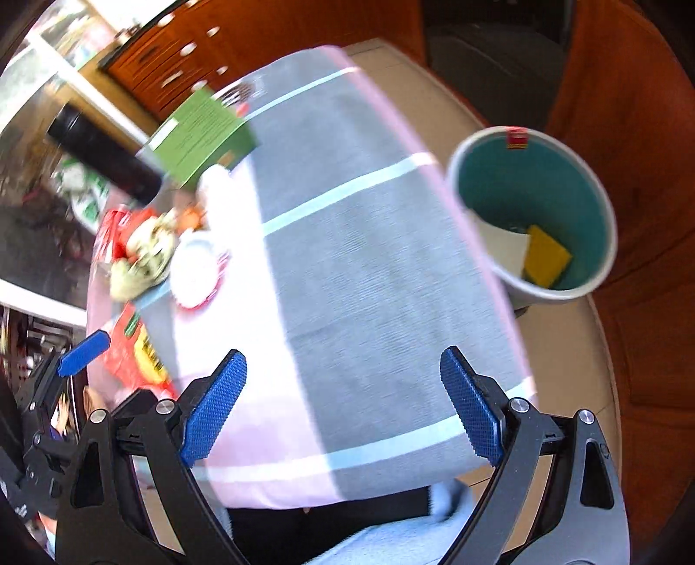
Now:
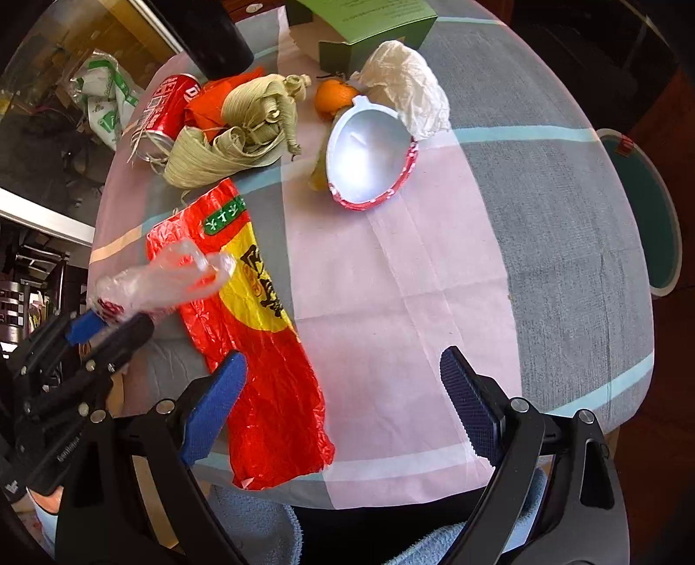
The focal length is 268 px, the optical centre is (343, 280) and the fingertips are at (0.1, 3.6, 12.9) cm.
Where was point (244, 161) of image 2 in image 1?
[147, 281]
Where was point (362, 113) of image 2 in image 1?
[188, 244]
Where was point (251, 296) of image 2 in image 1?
[152, 368]
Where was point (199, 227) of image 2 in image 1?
[123, 332]
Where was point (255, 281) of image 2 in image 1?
[152, 362]
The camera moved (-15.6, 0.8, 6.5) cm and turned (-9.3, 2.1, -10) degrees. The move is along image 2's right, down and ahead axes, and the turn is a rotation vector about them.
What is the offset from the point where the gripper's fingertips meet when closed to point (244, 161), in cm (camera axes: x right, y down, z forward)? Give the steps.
Same point in image 1: (147, 281)
Lens distortion: too large to triangulate
Depth by eye ≈ 16.8 cm
Right of the camera ≈ -7.0 cm
Down from the camera ≈ -8.5 cm
Offset = (right, down, depth) − fingertips = (-7.0, -8.5, 16.8) − (0.1, 3.6, 12.9) = (-7.1, -12.1, 3.9) cm
Would the fingertips close on that exact spot? no
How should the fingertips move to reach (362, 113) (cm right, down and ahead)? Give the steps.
Same point in image 1: (188, 244)
Lens distortion: too large to triangulate
Depth by eye ≈ 14.3 cm
Right of the camera ≈ 1.2 cm
Down from the camera ≈ -10.4 cm
Offset = (right, down, depth) − fingertips = (1.2, -10.4, 14.3) − (0.1, 3.6, 12.9) = (1.1, -14.0, 1.4) cm
Would the fingertips close on that exact spot? no
